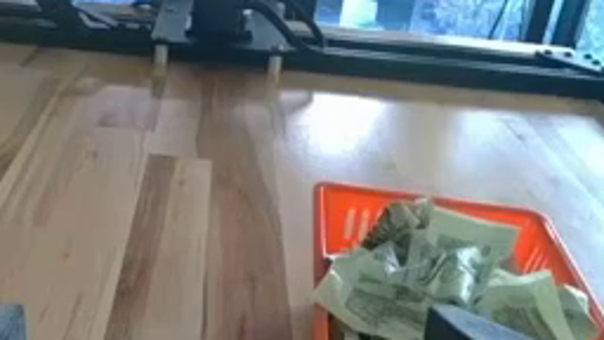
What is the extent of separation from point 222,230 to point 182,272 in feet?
0.175

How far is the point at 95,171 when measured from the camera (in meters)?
0.491

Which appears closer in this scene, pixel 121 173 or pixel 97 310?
pixel 97 310

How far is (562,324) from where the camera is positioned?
0.958 feet

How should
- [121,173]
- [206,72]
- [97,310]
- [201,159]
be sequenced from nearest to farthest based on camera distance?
[97,310]
[121,173]
[201,159]
[206,72]

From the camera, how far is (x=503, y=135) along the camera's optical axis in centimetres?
67.3

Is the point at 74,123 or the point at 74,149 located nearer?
the point at 74,149

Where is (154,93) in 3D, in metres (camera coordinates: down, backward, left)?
(-0.064, -0.637, 0.125)

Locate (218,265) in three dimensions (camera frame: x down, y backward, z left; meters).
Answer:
(0.052, -0.413, 0.047)

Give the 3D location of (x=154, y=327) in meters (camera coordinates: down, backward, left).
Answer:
(0.075, -0.355, 0.070)

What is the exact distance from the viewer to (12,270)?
1.221 ft

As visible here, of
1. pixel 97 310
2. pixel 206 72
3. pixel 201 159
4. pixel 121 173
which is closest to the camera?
pixel 97 310

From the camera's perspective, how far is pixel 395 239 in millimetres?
354

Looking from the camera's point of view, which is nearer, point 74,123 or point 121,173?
point 121,173

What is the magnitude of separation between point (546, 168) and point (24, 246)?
0.401 metres

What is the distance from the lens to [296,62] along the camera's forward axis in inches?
29.50

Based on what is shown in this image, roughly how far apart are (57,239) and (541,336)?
0.818 feet

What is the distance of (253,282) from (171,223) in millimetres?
72

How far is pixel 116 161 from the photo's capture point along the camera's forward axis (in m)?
0.507

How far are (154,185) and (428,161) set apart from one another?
0.214 meters

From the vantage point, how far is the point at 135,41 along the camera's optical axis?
71.5 cm

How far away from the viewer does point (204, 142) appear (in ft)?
1.837

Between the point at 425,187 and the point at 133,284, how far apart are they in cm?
24.4
